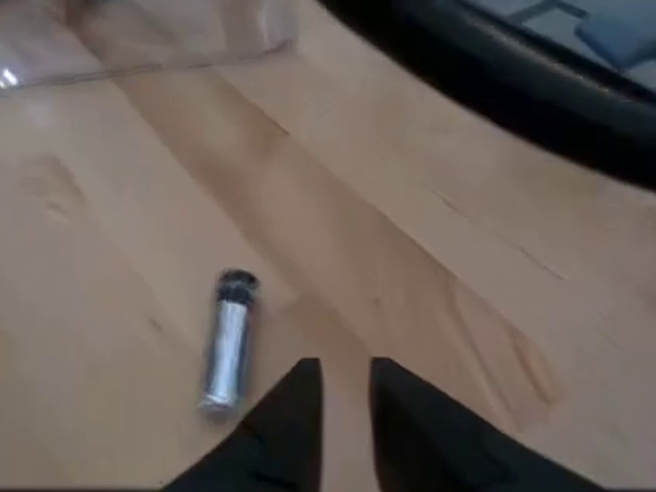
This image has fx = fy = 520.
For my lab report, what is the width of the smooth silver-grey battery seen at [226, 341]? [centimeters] 1.3
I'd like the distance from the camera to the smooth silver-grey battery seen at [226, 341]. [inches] 6.4
